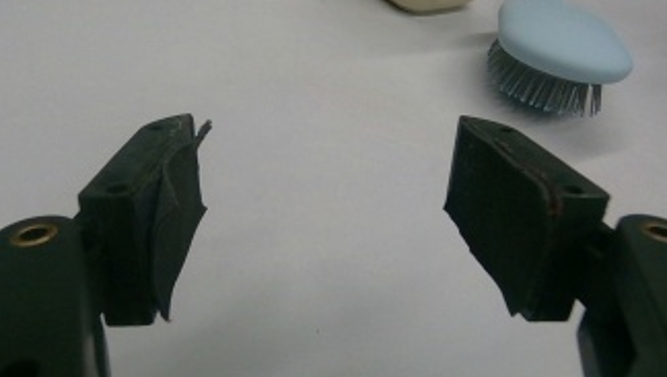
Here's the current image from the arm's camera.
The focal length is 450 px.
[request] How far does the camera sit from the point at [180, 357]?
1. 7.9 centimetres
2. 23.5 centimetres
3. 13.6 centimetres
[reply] 3
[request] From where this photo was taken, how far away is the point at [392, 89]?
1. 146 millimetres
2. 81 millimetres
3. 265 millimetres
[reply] 3
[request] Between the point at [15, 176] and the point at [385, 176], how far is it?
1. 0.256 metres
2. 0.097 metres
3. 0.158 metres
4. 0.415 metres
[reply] 3
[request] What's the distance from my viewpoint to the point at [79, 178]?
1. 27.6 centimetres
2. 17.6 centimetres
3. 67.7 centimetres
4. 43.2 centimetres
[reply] 2
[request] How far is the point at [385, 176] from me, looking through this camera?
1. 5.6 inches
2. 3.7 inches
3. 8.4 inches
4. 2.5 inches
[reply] 3
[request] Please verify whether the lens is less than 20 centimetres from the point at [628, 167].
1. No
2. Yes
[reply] 1
